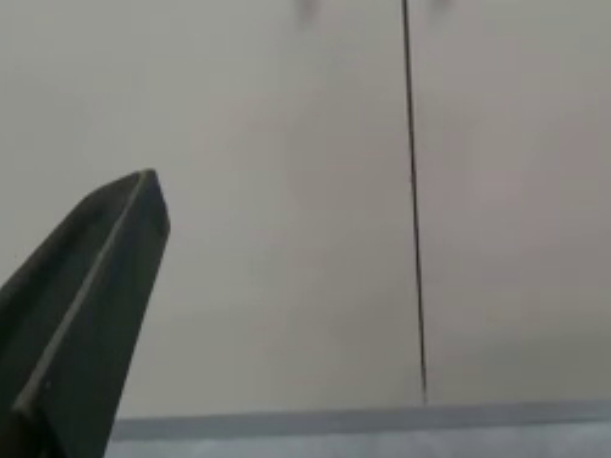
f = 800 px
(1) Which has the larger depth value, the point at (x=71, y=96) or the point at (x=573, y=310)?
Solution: the point at (x=573, y=310)
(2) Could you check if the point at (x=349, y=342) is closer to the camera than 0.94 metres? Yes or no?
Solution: yes
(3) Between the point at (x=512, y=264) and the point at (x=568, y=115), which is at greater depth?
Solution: the point at (x=512, y=264)
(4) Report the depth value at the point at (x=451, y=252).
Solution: about 0.606 metres
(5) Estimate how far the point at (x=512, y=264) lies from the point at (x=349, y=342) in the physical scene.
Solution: about 0.159 metres
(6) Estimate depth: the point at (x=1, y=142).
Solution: about 0.565 metres
